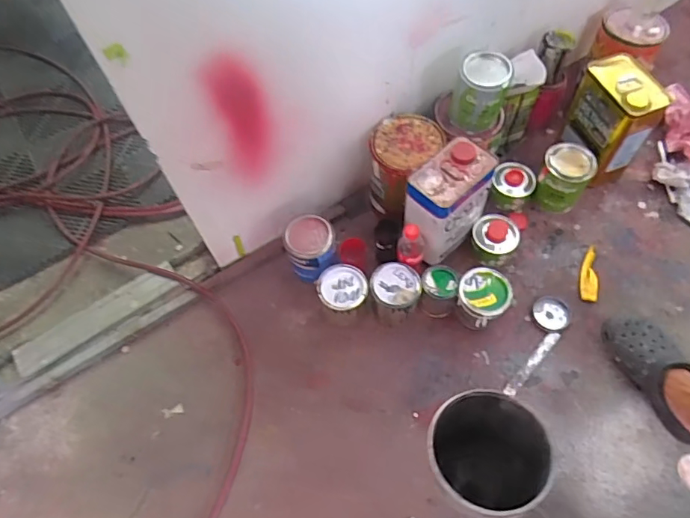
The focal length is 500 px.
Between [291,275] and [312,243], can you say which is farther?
[291,275]

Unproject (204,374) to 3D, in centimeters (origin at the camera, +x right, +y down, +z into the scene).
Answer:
(-30.1, 24.7, 106.5)

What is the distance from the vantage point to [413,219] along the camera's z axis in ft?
3.395

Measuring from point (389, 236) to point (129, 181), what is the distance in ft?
2.485

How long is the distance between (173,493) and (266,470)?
18.9cm

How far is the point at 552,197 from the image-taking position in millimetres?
1176

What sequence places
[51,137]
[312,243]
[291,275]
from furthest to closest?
[51,137] → [291,275] → [312,243]

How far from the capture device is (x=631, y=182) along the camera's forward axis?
1246mm

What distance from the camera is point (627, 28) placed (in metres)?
1.272

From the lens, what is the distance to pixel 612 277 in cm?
113.4

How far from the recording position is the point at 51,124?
157.6 centimetres

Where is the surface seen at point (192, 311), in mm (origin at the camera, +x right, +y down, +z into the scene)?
(-348, 120, 1135)

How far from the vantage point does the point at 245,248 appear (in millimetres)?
1180

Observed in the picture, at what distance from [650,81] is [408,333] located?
2.469 ft

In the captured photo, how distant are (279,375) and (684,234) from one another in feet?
3.231

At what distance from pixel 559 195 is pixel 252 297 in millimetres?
754

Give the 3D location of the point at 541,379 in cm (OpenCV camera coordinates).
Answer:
(40.4, 24.7, 102.3)

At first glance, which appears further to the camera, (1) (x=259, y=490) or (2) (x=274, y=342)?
(2) (x=274, y=342)

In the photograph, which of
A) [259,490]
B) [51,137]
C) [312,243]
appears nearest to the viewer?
[259,490]

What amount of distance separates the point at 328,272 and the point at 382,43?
478 mm

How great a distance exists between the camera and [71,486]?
987 millimetres

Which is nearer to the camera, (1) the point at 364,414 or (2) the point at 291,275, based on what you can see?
(1) the point at 364,414

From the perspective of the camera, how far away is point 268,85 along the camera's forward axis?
3.148ft
